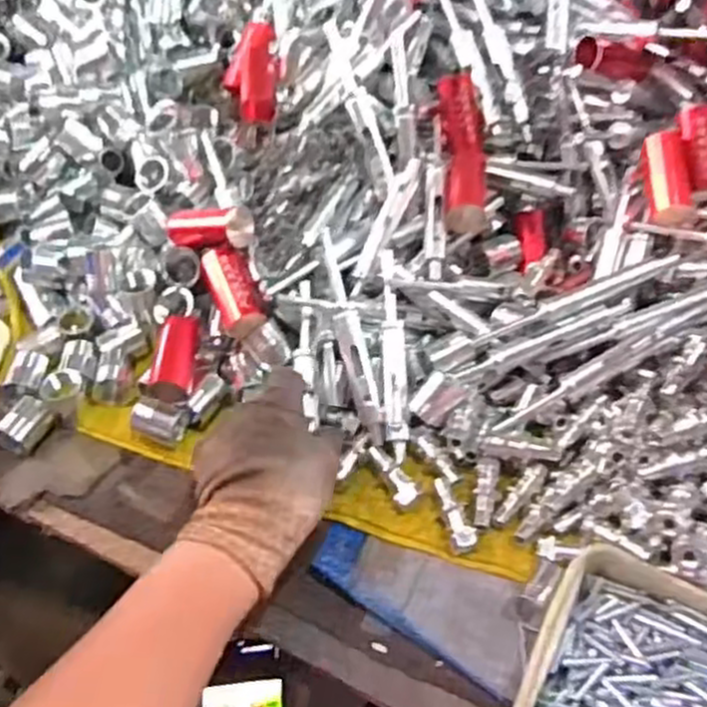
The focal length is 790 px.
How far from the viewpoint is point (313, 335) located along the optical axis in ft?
1.947

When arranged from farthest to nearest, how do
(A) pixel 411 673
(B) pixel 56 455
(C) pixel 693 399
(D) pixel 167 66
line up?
(D) pixel 167 66 > (B) pixel 56 455 > (C) pixel 693 399 > (A) pixel 411 673

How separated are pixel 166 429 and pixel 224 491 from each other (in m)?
0.110

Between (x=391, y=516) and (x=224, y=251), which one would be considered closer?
(x=391, y=516)

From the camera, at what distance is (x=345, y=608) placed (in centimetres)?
49.2

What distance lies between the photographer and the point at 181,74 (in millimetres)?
739

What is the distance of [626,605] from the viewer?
0.470m

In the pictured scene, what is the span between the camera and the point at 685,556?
18.09 inches

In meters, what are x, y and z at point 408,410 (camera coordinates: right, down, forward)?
(0.039, 0.041, 0.560)

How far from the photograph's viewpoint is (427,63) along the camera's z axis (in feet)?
2.244

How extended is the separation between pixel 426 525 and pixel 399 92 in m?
0.342

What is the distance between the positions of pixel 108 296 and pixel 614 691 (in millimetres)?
452

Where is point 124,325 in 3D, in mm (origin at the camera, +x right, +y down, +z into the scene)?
(-178, -21, 625)

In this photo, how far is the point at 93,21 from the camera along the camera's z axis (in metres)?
0.750

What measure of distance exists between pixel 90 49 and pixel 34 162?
0.120 metres

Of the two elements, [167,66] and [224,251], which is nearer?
[224,251]

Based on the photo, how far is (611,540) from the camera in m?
0.488

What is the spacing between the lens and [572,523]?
52.2 cm

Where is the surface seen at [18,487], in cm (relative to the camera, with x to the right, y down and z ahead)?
(-23.4, 9.4, 55.7)

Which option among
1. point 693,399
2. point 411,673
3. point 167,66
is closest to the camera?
point 411,673

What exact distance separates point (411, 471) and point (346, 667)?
0.146 metres

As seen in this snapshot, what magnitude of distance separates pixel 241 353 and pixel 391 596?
21.6 cm

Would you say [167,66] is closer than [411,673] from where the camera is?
No
